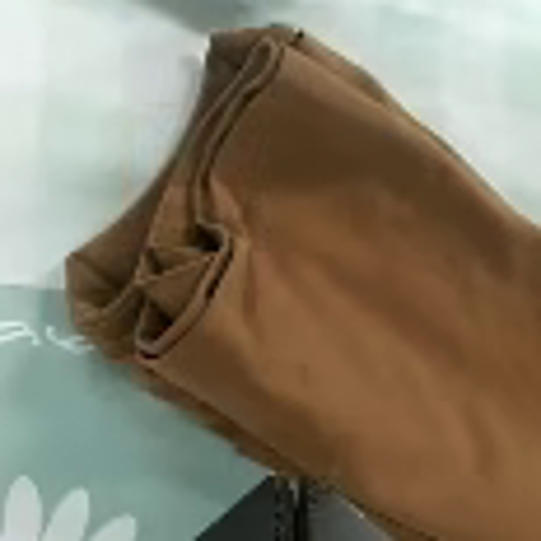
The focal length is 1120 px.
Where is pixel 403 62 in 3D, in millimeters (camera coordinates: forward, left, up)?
(536, -63, 98)

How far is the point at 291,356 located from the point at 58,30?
0.160 metres

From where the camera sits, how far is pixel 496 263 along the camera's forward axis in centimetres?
48.6

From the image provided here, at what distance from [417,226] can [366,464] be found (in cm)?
10.5

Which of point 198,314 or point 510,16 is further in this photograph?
point 510,16

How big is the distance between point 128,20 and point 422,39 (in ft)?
0.492

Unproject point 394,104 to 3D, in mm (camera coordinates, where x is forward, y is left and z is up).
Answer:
(507, -55, 74)

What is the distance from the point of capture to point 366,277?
1.522 ft

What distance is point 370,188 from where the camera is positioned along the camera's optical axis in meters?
0.464

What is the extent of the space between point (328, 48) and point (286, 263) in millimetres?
113

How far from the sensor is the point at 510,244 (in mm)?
484

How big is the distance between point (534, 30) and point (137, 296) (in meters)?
0.276

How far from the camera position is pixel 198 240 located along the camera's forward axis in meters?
0.445

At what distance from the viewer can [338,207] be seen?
0.463 meters

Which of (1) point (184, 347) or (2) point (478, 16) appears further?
(2) point (478, 16)

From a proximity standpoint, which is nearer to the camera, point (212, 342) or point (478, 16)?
point (212, 342)

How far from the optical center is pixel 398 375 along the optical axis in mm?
458

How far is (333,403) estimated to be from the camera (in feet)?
1.427

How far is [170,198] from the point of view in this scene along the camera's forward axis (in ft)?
1.464

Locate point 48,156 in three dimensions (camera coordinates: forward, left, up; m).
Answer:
(0.444, 0.086, 0.044)
